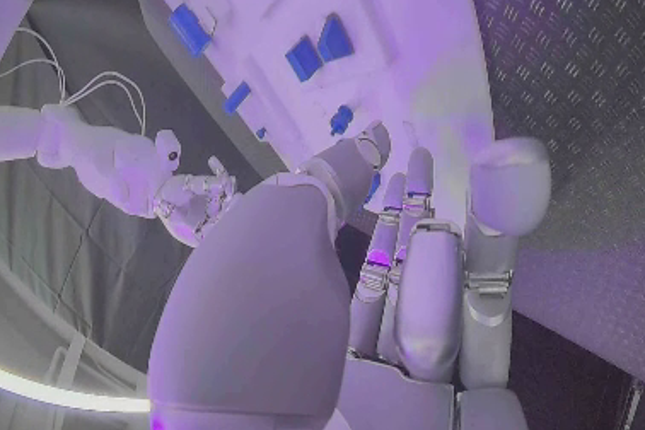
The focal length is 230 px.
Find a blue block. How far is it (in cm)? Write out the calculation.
Pixel: (302, 58)
Endpoints: (296, 44), (311, 75)
Apparent size = sqrt((311 - 296)^2 + (75 - 44)^2) = 34 px
True size: about 2.1 cm
Depth = focal length * true size / apparent size = 230 * 2.1 / 34 = 14.2 cm
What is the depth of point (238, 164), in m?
1.106
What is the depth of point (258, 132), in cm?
33.9
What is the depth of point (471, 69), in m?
0.096
